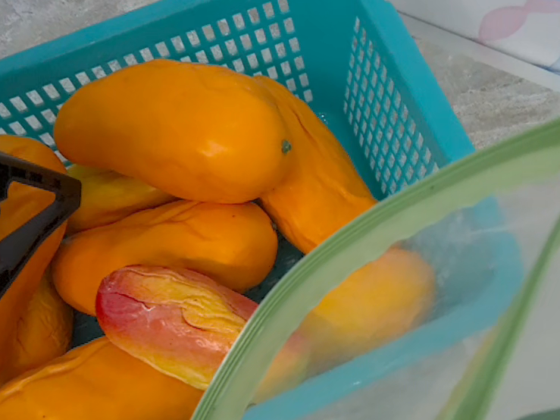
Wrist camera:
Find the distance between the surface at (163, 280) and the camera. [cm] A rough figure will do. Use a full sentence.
The camera is separated from the surface at (163, 280) by 30 cm.

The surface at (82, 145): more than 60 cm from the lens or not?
no

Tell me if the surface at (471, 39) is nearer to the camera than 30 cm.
no

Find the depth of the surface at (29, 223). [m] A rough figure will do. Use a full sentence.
Measured from the camera, the surface at (29, 223) is 0.29 m away.

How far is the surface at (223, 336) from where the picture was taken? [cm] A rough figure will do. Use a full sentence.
From the viewpoint of this photo, the surface at (223, 336) is 28 cm away.

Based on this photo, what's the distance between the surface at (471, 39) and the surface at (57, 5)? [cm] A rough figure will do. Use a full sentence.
The vector from the surface at (471, 39) to the surface at (57, 5) has a length of 38 cm.

